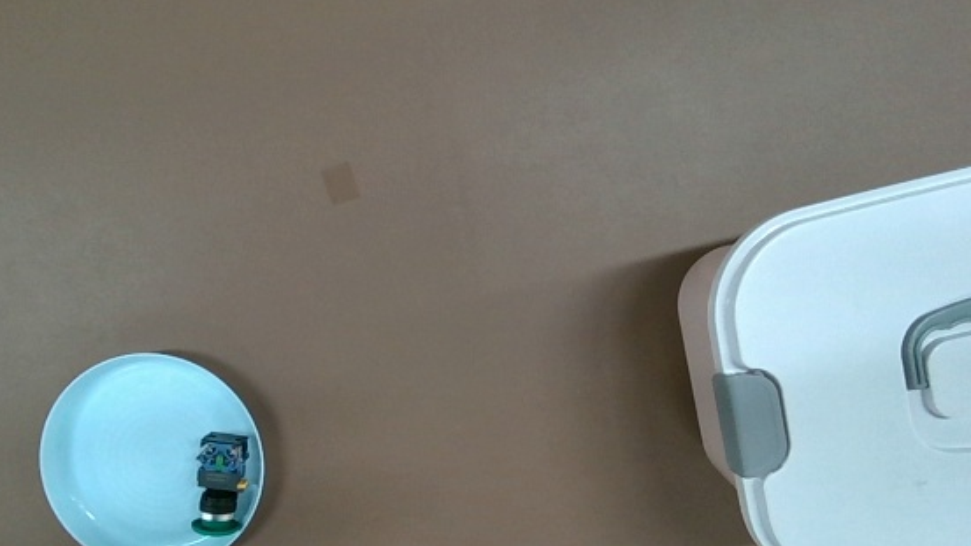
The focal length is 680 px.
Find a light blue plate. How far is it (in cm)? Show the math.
Position in the image: (125, 427)
Opposite edges: (41, 462), (262, 462)
Size in the image = 262 - 41 = 221 px
Actual size ≈ 18.2 cm
Depth = focal length · actual size / size in the image = 680 · 18.2 / 221 = 56.0 cm
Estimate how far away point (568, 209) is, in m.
0.54
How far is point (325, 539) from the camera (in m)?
0.58
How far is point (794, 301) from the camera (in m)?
0.40
